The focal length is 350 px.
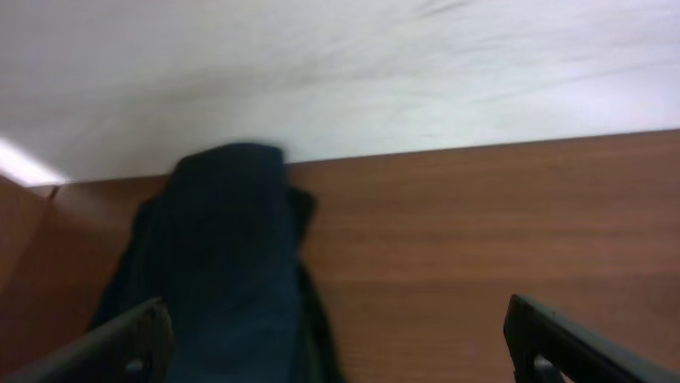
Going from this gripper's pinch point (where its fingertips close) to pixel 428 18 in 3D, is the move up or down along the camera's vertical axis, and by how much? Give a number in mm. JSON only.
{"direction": "up", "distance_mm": 166}

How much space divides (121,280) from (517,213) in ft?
1.371

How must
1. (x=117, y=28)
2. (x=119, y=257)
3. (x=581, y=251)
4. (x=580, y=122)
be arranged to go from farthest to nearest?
1. (x=119, y=257)
2. (x=580, y=122)
3. (x=581, y=251)
4. (x=117, y=28)

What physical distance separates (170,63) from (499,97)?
30.5 centimetres

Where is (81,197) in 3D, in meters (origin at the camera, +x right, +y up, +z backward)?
(-0.361, -0.007, -0.474)

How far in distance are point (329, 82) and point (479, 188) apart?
0.615ft

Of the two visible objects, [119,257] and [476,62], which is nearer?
[476,62]

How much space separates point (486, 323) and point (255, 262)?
8.27 inches

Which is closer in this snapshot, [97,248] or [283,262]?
[283,262]

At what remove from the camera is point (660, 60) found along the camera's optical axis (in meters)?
0.284

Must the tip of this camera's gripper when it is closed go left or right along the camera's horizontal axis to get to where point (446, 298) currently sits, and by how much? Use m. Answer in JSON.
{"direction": "right", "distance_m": 0.096}

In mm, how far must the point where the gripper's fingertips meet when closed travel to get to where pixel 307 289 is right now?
247

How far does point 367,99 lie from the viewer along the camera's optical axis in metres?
0.334

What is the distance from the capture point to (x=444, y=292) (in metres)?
0.314

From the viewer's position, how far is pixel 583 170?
0.346m

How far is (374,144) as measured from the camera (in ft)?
1.281

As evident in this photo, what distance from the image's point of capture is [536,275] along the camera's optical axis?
306mm

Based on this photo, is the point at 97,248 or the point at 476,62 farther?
the point at 97,248

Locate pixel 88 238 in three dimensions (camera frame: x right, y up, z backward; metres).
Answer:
(-0.320, -0.059, -0.433)

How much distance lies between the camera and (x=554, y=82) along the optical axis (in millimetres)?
307

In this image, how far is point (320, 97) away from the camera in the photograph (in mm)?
333

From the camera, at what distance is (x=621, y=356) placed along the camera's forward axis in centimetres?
6.1

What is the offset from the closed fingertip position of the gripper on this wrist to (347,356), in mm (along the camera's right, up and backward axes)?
(7, -111, -207)

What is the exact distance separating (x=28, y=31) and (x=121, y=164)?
19.1 cm

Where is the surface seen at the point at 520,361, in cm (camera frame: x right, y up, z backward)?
(4.6, -4.4, -8.8)

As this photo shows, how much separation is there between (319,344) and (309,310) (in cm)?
3.1

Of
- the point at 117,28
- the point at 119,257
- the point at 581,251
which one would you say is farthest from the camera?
the point at 119,257
